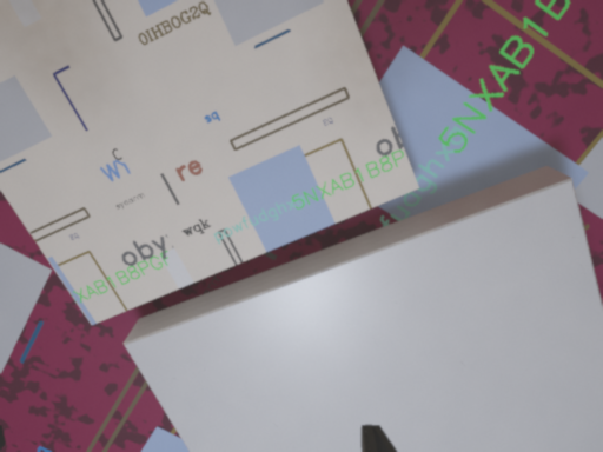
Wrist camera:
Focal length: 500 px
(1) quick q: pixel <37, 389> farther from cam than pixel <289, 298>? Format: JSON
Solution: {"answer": true}
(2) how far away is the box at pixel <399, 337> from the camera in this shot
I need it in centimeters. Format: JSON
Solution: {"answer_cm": 21}
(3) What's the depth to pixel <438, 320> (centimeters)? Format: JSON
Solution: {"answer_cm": 21}
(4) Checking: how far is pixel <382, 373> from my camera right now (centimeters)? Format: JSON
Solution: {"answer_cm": 21}
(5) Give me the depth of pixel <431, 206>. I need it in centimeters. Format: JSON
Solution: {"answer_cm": 21}
